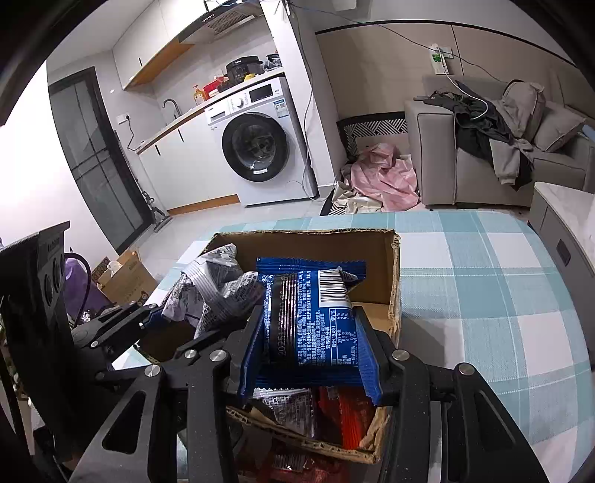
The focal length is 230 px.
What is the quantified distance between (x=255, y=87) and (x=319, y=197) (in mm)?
1010

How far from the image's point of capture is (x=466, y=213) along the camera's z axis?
34.8 cm

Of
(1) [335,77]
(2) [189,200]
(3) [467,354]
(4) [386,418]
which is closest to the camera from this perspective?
(4) [386,418]

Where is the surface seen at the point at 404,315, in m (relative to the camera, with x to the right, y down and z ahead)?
(0.113, 0.068, 0.245)

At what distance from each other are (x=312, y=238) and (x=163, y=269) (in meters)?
1.870

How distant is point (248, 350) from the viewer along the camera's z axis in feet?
0.251

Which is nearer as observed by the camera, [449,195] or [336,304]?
[336,304]

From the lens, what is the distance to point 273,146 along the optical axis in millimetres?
1580

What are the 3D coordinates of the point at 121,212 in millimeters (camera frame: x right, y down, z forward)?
(-2207, -530, 2002)

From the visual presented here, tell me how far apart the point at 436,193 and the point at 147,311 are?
4.252ft

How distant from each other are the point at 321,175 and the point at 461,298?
1.563m

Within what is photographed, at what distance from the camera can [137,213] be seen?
2217mm

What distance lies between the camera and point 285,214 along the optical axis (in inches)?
68.87

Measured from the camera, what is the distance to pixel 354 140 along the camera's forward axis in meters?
1.866

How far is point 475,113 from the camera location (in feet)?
2.504

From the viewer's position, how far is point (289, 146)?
1519 millimetres

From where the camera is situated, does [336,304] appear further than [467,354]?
No
